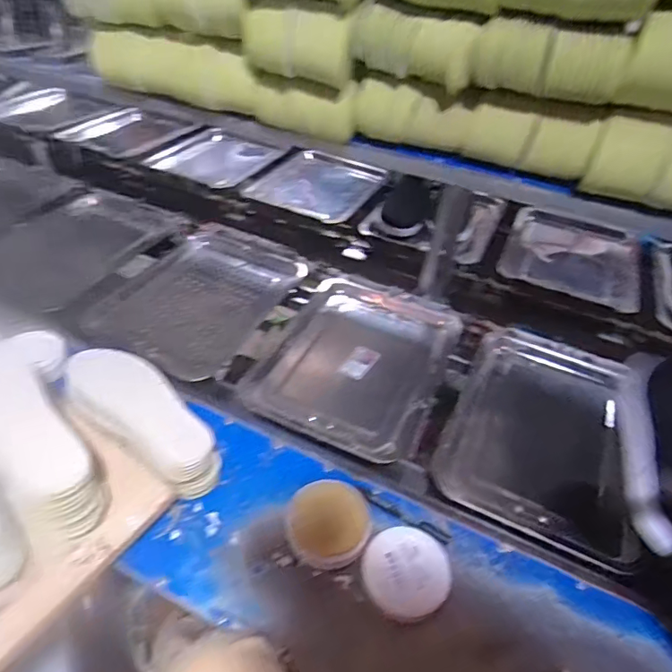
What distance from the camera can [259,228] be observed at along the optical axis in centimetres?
123.8

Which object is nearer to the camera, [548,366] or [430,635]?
[430,635]

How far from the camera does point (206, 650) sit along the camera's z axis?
1.582 feet

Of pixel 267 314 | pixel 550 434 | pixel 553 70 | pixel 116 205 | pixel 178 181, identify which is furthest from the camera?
pixel 178 181

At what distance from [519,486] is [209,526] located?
0.51 metres

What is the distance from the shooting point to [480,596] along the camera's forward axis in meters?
0.60

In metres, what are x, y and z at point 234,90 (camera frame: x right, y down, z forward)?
(-0.131, -0.316, 0.646)

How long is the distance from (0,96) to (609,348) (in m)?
2.05

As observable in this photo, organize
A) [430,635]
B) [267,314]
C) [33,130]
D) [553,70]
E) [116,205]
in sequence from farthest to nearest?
[33,130] → [116,205] → [267,314] → [430,635] → [553,70]

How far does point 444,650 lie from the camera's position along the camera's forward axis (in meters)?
0.56

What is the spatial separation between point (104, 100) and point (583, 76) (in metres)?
1.66

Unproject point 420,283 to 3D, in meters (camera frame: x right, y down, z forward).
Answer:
(0.163, -0.101, 0.969)

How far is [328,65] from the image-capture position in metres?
0.56

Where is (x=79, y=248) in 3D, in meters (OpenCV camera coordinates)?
(-0.589, -0.201, 1.155)

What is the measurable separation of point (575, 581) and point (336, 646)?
304 millimetres

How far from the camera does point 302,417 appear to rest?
0.71m

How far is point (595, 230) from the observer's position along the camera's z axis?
122.3 centimetres

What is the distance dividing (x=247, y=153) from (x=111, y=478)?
1146mm

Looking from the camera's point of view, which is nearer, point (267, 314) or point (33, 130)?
point (267, 314)

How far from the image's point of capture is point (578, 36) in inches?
18.63

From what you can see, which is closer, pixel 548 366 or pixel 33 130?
pixel 548 366

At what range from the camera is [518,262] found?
3.781 feet

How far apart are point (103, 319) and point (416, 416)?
548mm
